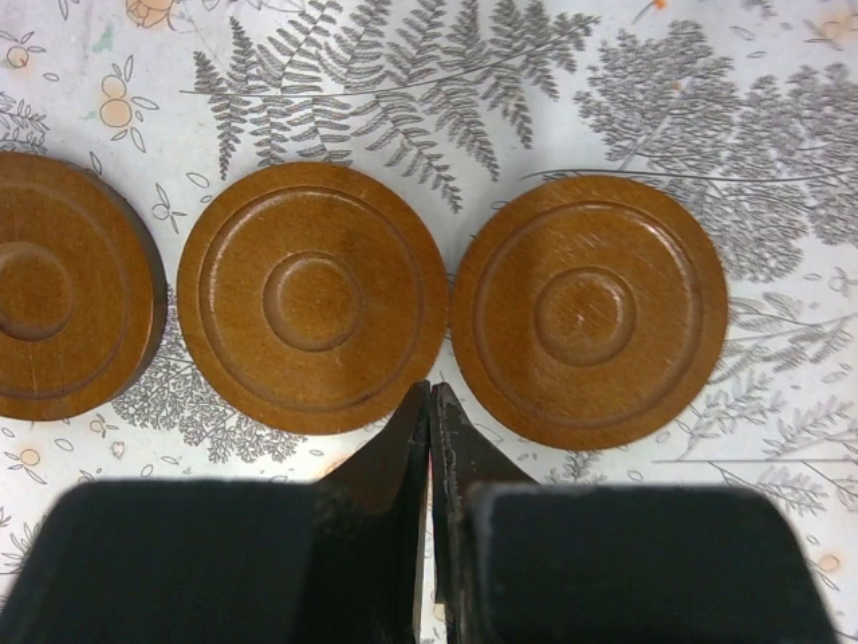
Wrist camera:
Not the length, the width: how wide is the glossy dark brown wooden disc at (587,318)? about 107 millimeters
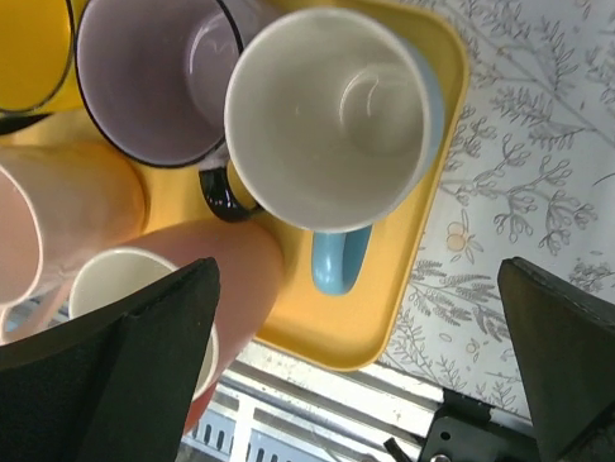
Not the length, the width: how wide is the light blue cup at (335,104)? about 81 millimeters
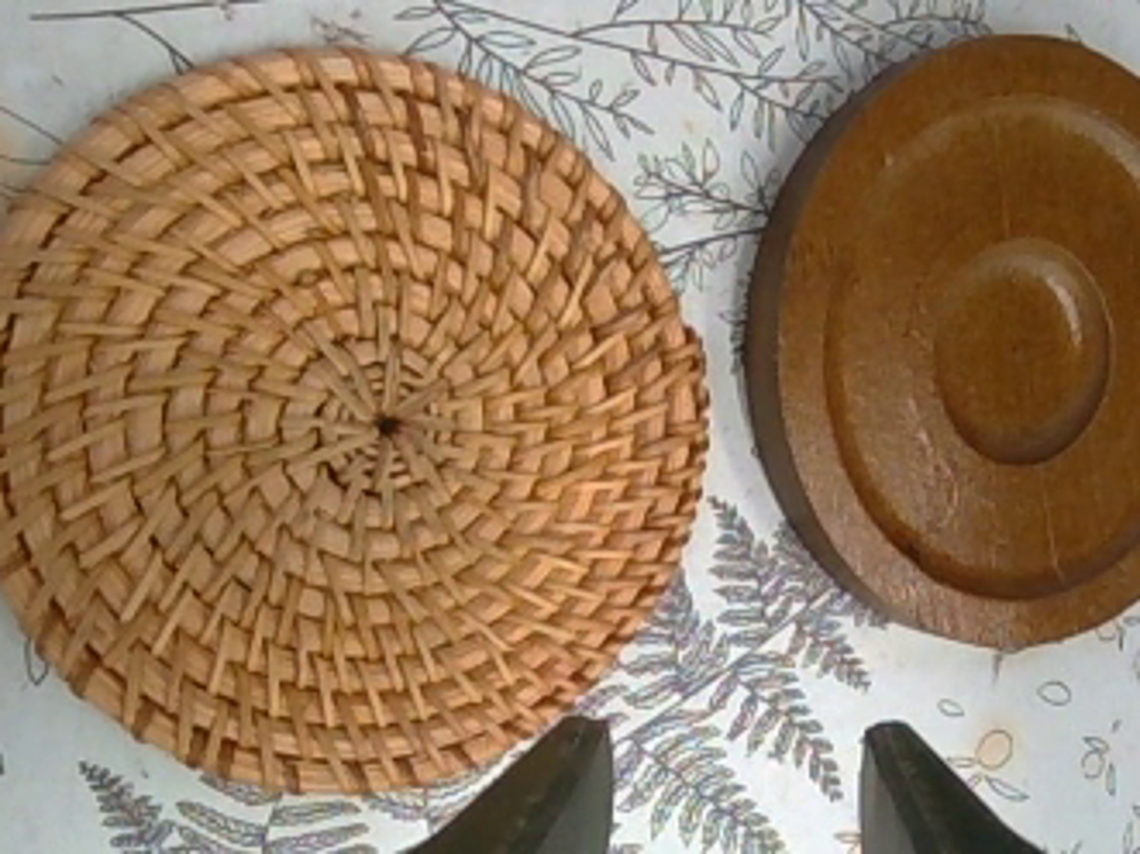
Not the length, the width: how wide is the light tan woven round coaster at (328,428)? about 105 millimeters
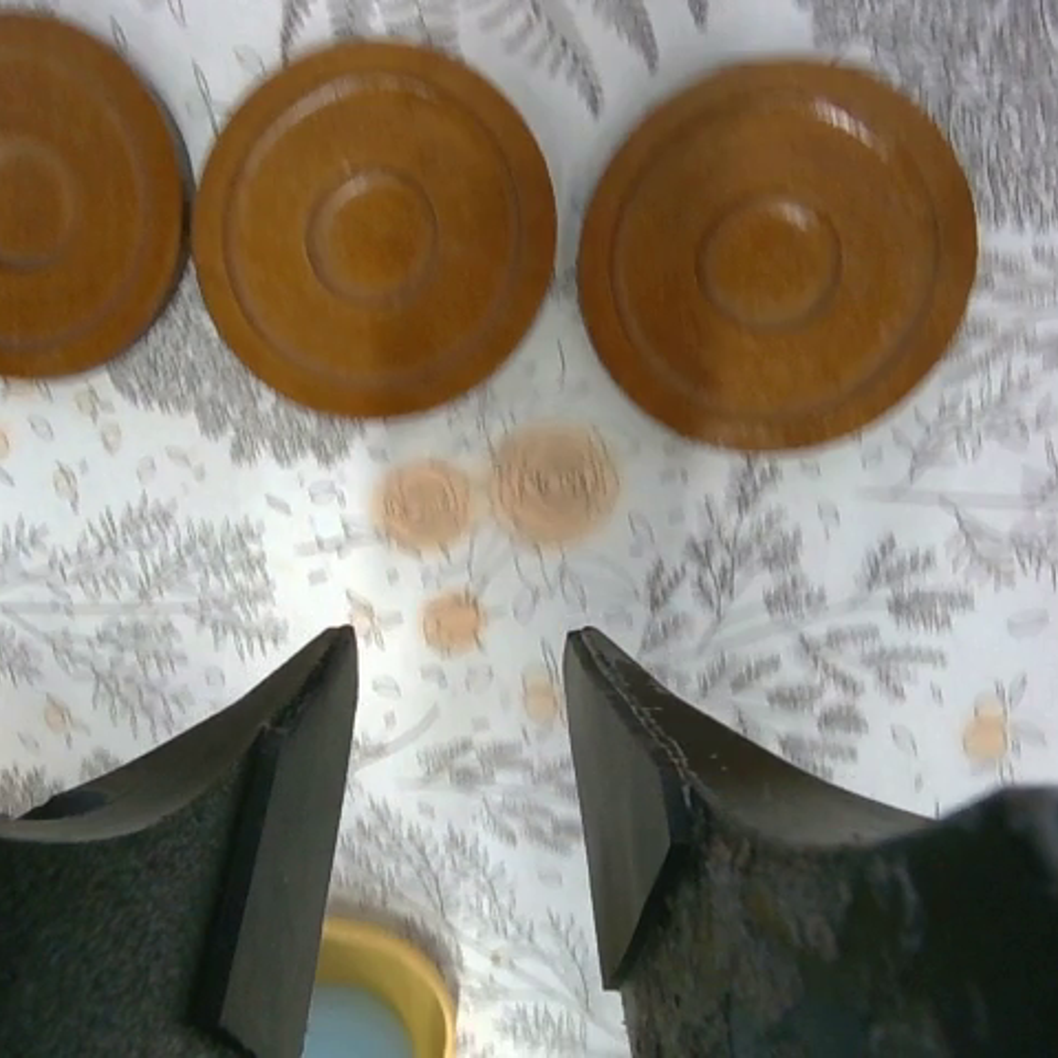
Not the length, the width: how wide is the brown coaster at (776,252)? about 108 millimeters
